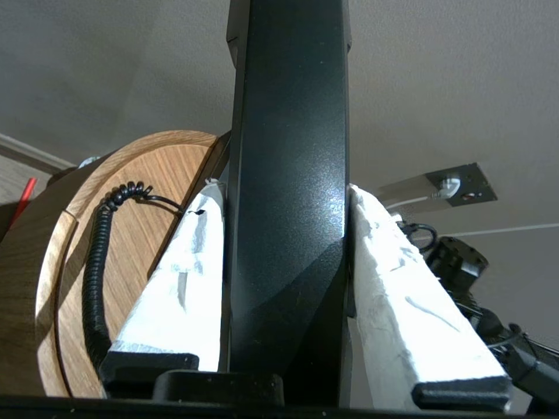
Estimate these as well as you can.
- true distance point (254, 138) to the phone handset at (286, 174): 14 millimeters
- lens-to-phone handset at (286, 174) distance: 105 millimeters
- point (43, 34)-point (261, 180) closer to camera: point (261, 180)
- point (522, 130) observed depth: 580 millimeters
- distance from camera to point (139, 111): 585 millimeters
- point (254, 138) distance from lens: 107 millimeters
